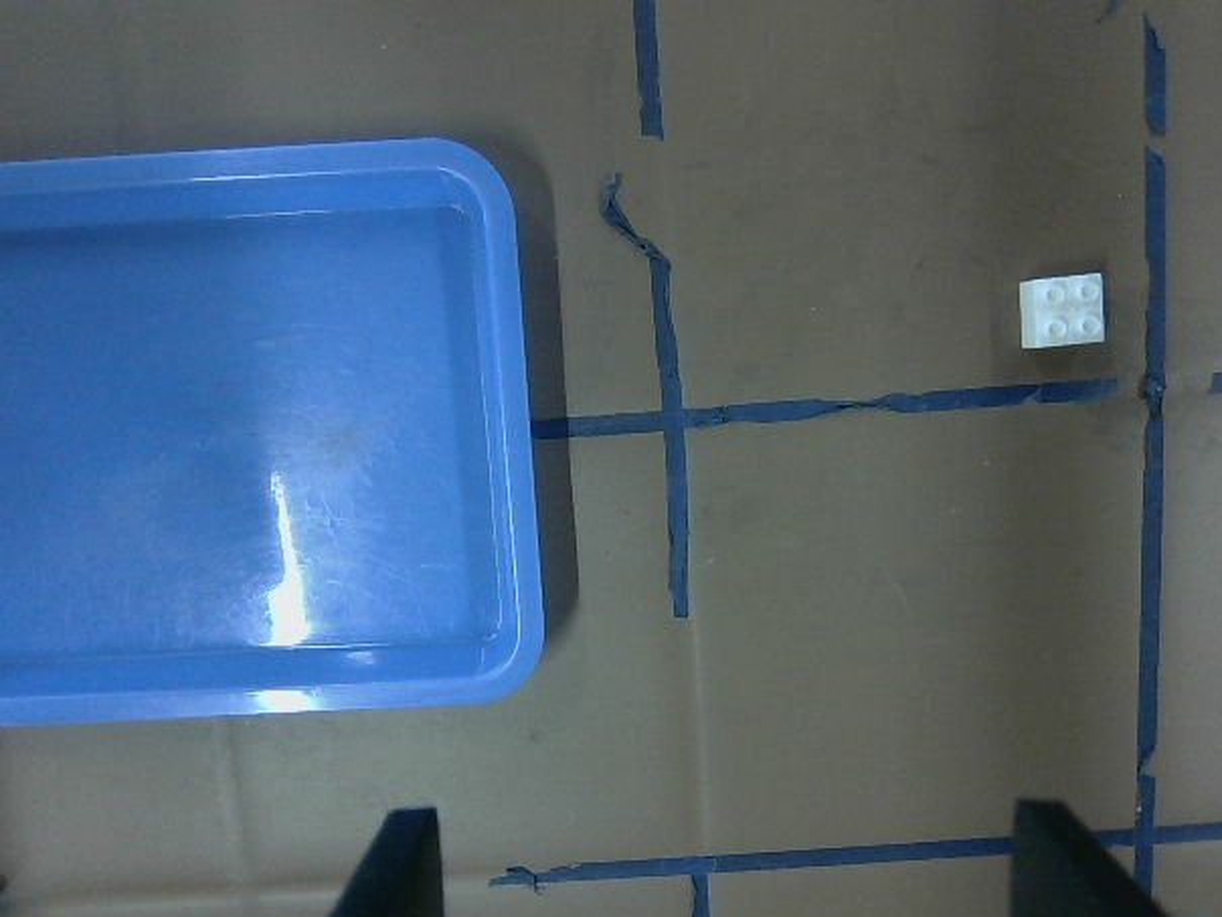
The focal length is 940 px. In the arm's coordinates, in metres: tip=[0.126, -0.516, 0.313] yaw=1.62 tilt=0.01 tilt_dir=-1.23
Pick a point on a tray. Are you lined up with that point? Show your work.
Tray: pixel (243, 405)
Going straight down, the gripper lands at: (686, 540)
Offset right in the image ≈ -0.218 m
Offset up in the image ≈ 0.072 m
Image right, in the arm's axes = (cos(yaw), sin(yaw)) = (cos(1.62), sin(1.62)) = (-0.049, 0.999)
Image up, in the arm's axes = (-sin(yaw), cos(yaw)) = (-0.999, -0.049)
Move = offset right × image right + offset up × image up = -0.218 × (-0.049, 0.999) + 0.072 × (-0.999, -0.049) = (-0.061, -0.221) m
New position = tip + move = (0.126, -0.516) + (-0.061, -0.221) = (0.065, -0.737) m
Distance to move = √((-0.061)² + (-0.221)²) = 0.229 m
Lined up (within 0.02 m)? 0.229 ≥ 0.02, so no
